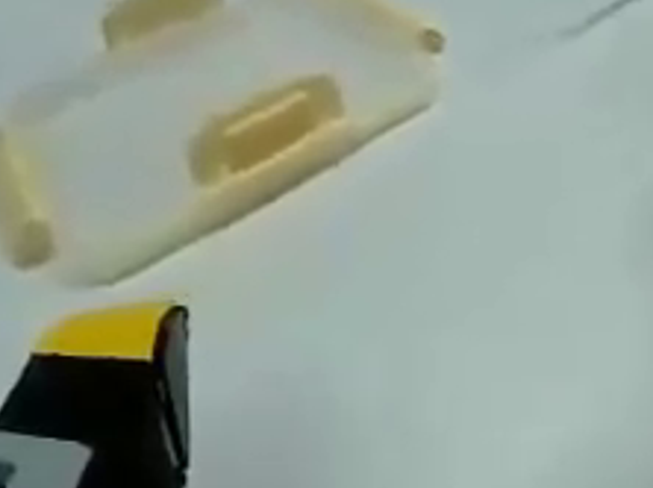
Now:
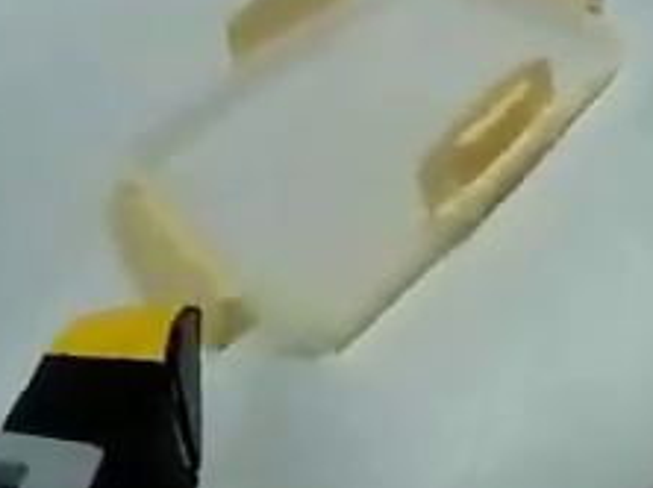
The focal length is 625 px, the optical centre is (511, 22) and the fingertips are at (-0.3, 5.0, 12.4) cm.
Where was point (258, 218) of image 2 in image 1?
[87, 177]
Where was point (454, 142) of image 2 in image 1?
[221, 132]
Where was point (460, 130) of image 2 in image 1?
[228, 123]
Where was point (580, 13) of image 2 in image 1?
[414, 48]
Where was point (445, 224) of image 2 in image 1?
[214, 204]
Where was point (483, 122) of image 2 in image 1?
[250, 119]
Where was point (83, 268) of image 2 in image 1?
out of view
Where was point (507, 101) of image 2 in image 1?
[279, 106]
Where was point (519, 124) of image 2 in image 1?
[297, 130]
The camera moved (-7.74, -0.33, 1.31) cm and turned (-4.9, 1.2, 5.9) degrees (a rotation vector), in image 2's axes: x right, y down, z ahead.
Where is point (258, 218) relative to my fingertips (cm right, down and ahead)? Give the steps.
Same point in image 1: (87, 177)
Lens distortion: too large to triangulate
Depth by eye ≈ 17.9 cm
Right of the camera ≈ -8.0 cm
Down from the camera ≈ 6.2 cm
From the fingertips = (right, down, depth) − fingertips = (-8.0, 6.2, 17.9) − (-0.3, 5.0, 12.4) = (-7.7, 1.2, 5.5) cm
Between the fingers? no
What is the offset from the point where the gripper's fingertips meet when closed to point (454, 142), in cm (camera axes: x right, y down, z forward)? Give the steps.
Same point in image 1: (221, 132)
Lens distortion: too large to triangulate
Depth by eye ≈ 16.8 cm
Right of the camera = (x − centre x) × depth ÷ focal length = (454 − 511) × 16.8 ÷ 625 = -1.5 cm
Down from the camera = (y − centre y) × depth ÷ focal length = (142 − 22) × 16.8 ÷ 625 = 3.2 cm
From the fingertips = (right, down, depth) − fingertips = (-1.5, 3.2, 16.8) − (-0.3, 5.0, 12.4) = (-1.2, -1.8, 4.4) cm
Between the fingers? no
